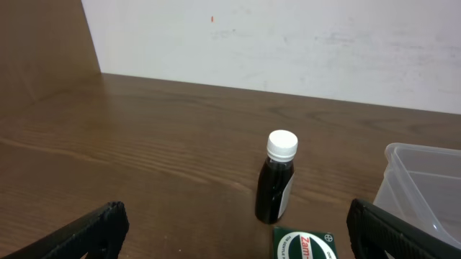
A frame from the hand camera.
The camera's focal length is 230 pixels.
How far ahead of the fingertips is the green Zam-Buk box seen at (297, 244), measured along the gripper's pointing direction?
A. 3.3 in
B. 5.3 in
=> A
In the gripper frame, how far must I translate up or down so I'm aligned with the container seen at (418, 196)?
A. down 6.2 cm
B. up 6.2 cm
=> A
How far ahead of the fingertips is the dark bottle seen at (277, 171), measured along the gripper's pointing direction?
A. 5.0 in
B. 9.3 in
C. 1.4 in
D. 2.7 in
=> A
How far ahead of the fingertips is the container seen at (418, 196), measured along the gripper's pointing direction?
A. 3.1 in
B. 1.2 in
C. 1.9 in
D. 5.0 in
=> A
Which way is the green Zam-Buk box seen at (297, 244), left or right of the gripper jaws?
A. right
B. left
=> A
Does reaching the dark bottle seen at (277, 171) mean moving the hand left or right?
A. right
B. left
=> A
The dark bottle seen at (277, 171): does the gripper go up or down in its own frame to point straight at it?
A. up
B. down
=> B
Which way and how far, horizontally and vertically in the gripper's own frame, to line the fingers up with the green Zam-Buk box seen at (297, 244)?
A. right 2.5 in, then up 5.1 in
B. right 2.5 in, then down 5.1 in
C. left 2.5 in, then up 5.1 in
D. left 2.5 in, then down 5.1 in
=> B
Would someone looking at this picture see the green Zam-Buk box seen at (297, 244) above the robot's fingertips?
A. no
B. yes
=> A
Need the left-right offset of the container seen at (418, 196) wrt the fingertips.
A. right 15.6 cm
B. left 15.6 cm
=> A
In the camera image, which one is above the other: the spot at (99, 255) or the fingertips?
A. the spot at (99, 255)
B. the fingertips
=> B
